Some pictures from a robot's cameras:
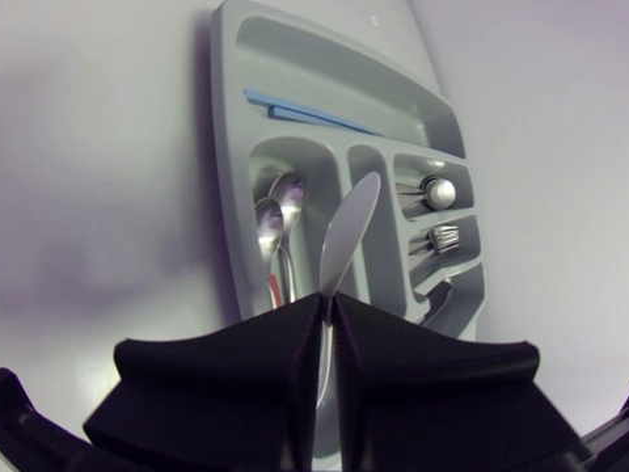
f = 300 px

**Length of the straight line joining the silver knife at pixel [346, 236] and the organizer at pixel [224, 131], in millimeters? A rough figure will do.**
Around 72mm.

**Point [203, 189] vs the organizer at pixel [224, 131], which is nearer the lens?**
The organizer at pixel [224, 131].

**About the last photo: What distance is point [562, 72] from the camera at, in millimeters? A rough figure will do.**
Around 363mm.

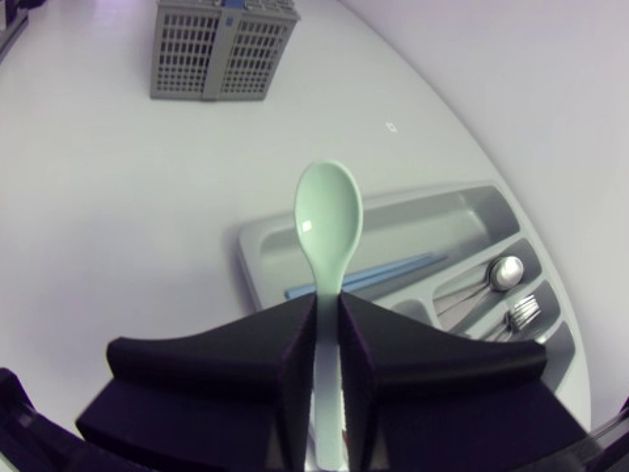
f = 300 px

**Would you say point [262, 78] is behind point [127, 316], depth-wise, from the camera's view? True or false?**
True.

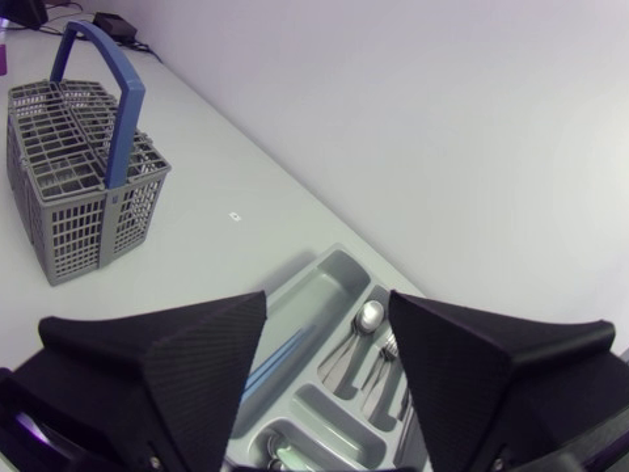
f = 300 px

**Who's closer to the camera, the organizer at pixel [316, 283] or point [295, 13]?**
The organizer at pixel [316, 283].

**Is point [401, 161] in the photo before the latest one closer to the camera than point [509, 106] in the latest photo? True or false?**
True.

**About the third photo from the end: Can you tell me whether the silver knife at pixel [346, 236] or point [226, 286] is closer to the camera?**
The silver knife at pixel [346, 236].

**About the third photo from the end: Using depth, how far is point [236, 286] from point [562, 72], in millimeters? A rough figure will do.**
Around 663mm.

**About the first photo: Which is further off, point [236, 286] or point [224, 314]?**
Point [224, 314].

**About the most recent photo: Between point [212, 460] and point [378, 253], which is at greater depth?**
Point [378, 253].

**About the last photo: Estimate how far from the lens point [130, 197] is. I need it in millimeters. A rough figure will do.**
Around 249mm.

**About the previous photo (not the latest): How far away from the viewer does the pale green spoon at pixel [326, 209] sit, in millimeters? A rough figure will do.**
Around 104mm.

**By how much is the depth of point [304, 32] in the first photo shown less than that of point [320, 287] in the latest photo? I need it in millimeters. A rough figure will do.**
312mm.

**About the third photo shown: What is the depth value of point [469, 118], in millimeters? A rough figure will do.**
Around 515mm.

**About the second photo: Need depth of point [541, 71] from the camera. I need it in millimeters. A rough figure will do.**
Around 382mm.

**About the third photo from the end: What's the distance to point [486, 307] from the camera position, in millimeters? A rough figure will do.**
Around 583mm.

